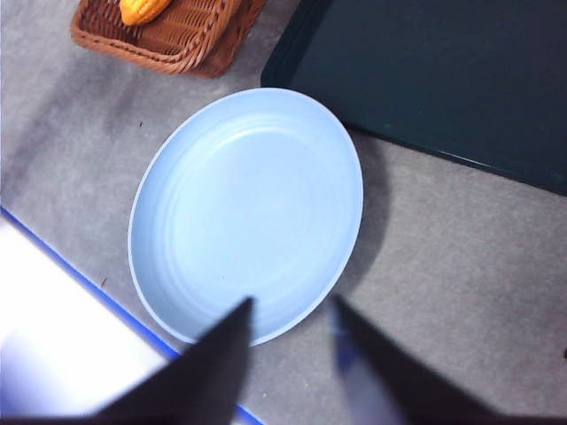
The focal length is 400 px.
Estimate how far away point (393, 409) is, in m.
0.066
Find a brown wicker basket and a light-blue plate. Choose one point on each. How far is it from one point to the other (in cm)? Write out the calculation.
Brown wicker basket: at (196, 37), depth ≈ 31.0 cm
Light-blue plate: at (246, 208), depth ≈ 32.0 cm
Gap across the image ≈ 13.7 cm
Depth gap = 32.0 - 31.0 = 1.0 cm
Total distance = √(gap across the image² + depth gap²) = √(13.7² + 1.0²) = 13.7 cm
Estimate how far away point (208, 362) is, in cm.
8.1
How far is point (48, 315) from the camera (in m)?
0.368
